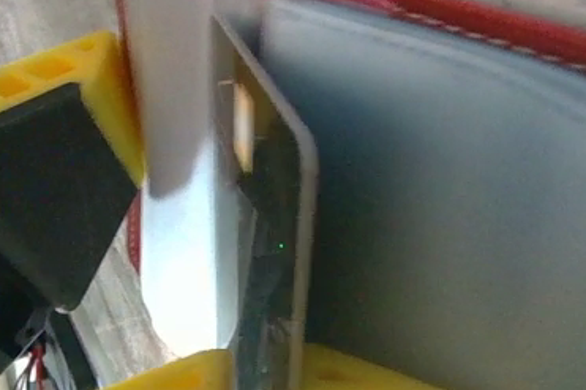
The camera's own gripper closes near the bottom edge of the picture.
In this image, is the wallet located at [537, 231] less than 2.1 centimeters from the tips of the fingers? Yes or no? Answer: No
